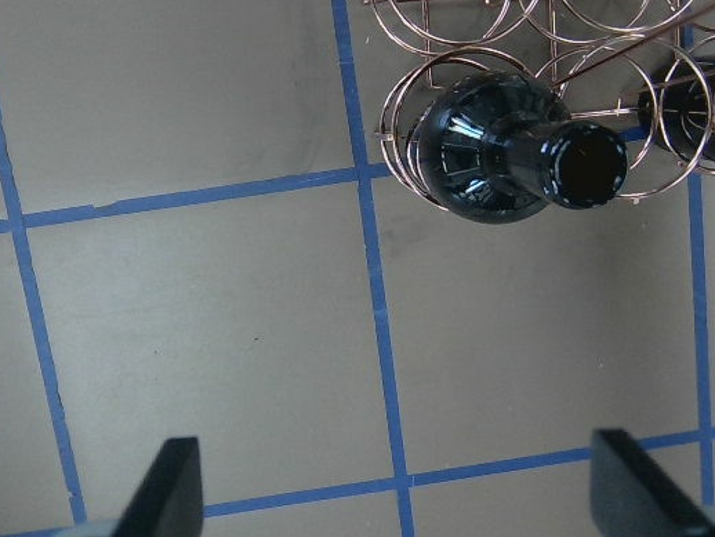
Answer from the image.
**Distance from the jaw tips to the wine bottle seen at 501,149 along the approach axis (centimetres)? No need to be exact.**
10 centimetres

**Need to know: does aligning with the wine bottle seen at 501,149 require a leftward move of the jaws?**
no

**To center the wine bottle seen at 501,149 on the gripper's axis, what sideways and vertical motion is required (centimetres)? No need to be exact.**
right by 5 centimetres, up by 7 centimetres

